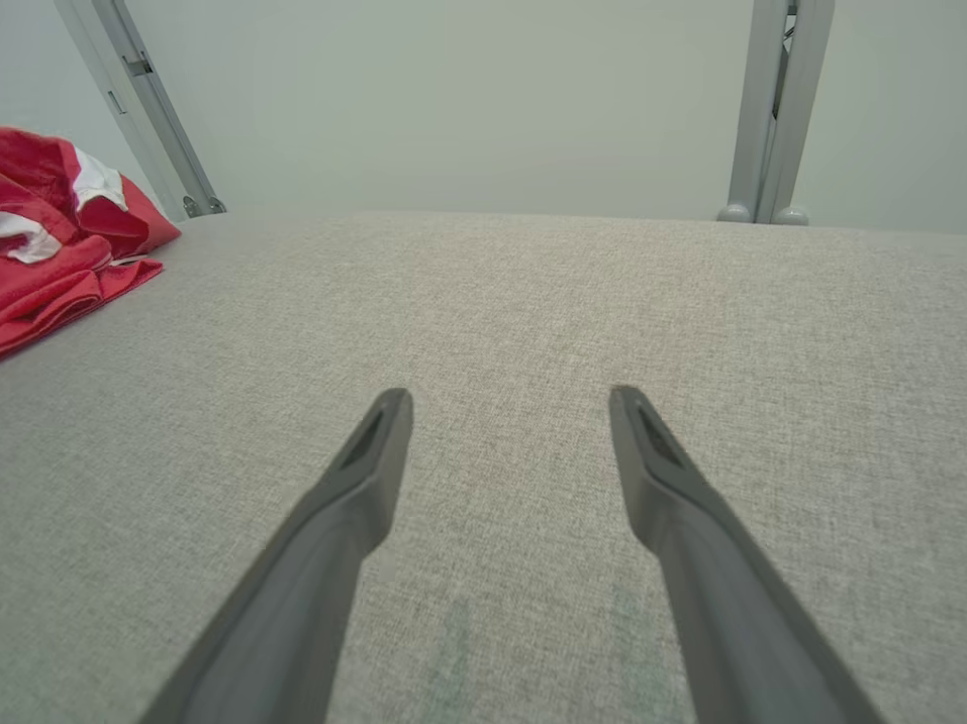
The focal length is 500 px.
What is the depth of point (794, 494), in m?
0.160
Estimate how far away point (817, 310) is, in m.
0.231
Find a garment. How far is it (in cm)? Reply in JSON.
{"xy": [4, 230], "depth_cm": 34.9}
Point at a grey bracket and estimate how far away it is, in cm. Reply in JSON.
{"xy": [781, 74], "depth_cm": 54.4}
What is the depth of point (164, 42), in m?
0.832
